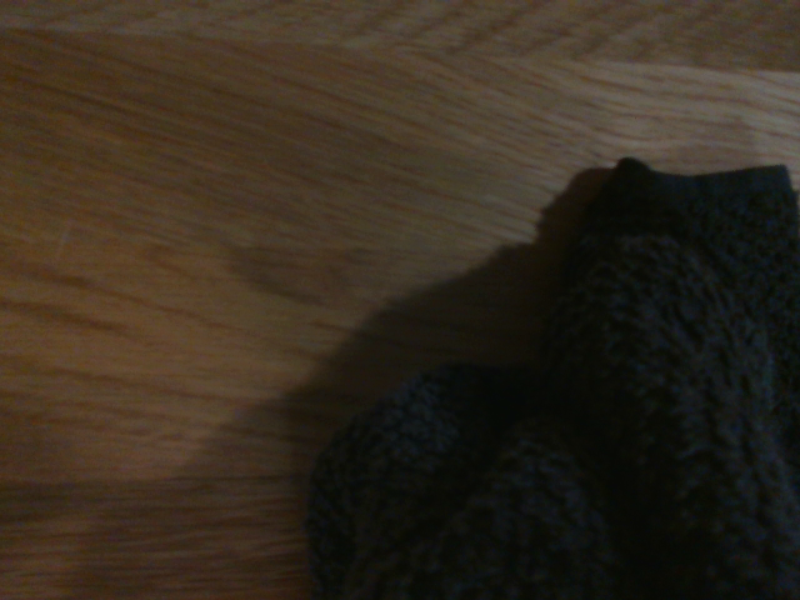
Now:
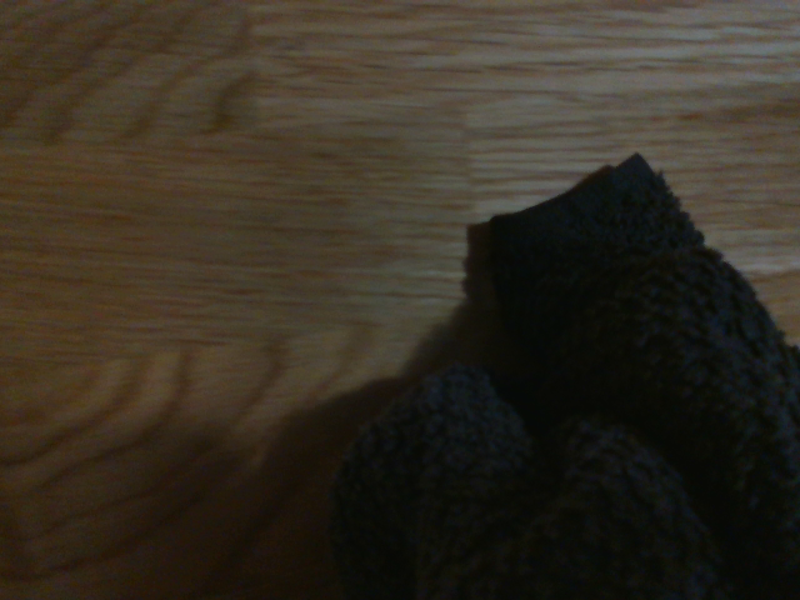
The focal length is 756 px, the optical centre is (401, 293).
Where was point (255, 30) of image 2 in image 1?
out of view
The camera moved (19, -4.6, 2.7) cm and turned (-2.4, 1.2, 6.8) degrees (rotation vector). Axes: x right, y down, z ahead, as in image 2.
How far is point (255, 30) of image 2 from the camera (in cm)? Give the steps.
Match in image 1: out of view, so can't triangulate
Depth ≈ 18.4 cm
